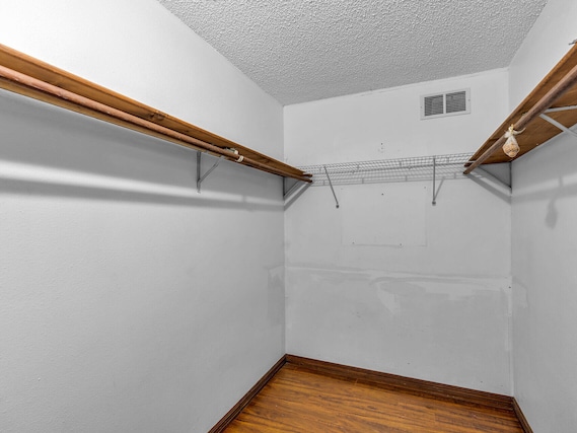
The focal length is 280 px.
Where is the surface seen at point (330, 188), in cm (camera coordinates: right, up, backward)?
(37, 25, -246)

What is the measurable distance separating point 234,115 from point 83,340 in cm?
153

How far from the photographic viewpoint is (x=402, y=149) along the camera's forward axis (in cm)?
221

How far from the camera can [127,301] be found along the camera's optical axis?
1.22 meters

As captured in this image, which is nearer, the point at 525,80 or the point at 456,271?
the point at 525,80

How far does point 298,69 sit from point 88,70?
1.31m

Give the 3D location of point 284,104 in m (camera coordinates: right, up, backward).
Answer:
(-0.04, 1.03, -2.61)

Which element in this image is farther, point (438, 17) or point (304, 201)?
point (304, 201)

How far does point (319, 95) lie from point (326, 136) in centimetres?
34

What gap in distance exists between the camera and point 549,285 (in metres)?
1.41

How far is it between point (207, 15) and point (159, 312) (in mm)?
1517

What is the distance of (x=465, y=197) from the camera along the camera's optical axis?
81.2 inches

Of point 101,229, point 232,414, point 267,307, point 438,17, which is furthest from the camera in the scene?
point 267,307

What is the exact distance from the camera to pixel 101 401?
112 cm

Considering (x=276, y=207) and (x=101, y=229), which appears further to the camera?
(x=276, y=207)

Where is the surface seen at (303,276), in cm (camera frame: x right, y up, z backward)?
(14, -54, -255)

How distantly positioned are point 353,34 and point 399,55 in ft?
1.29

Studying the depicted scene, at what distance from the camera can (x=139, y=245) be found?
1.28 m

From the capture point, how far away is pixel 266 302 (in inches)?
90.5

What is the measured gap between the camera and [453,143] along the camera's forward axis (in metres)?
2.09

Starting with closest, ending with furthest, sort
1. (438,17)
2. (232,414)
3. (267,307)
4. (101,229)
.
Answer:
(101,229) < (438,17) < (232,414) < (267,307)

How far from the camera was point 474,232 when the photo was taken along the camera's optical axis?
203cm

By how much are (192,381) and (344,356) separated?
134 centimetres
